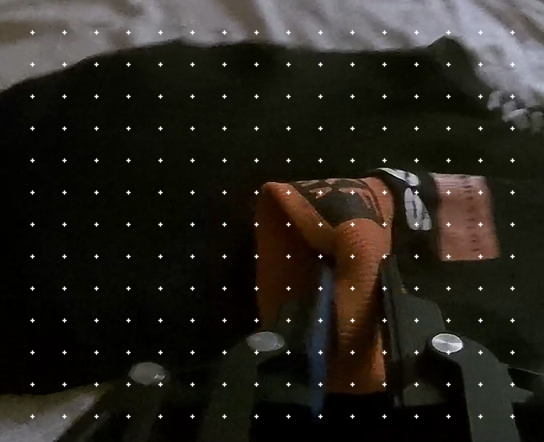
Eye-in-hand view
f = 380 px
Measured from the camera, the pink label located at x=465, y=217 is 176 millimetres away.
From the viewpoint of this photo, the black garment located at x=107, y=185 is 145 millimetres away.
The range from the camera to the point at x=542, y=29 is 304 millimetres.
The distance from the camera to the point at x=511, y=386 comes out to 60 millimetres.
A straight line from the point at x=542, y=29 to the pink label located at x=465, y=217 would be 310 millimetres long.
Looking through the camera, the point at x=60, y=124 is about 149 millimetres away.
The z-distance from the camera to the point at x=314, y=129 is 179 millimetres.
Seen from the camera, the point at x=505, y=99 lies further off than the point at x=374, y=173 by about 58 millimetres.
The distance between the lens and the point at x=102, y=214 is 139 millimetres.
